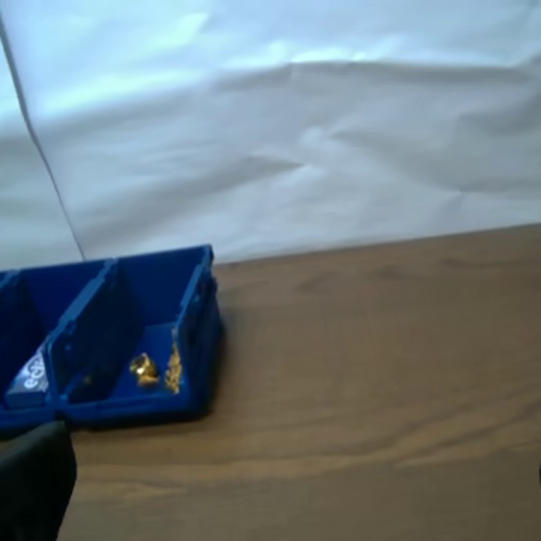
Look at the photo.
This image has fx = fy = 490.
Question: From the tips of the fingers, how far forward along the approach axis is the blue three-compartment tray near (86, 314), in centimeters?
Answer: About 25.9 centimeters.

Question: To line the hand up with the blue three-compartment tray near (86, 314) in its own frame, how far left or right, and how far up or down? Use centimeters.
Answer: 18.9 centimeters left and 14.4 centimeters down.

